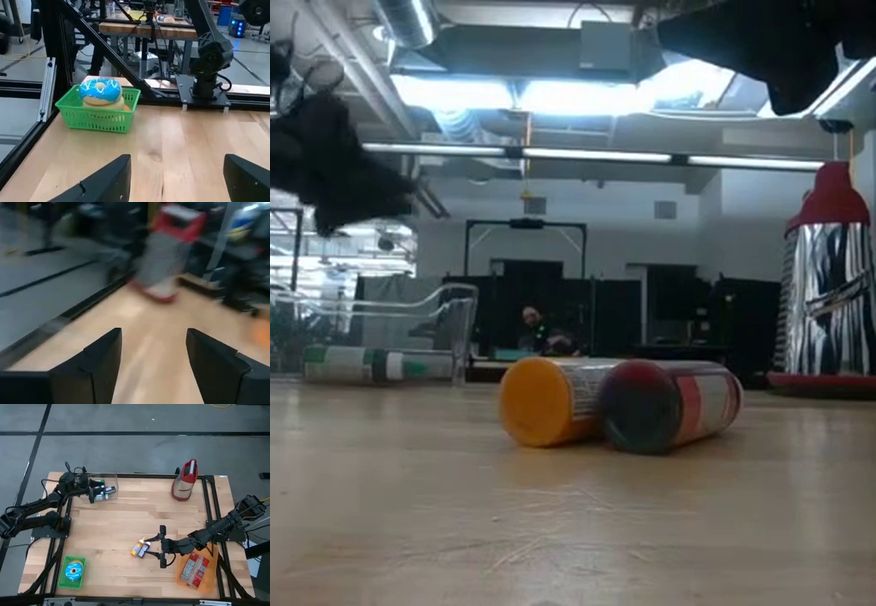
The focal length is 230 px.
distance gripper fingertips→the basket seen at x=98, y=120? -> Around 35.5 cm.
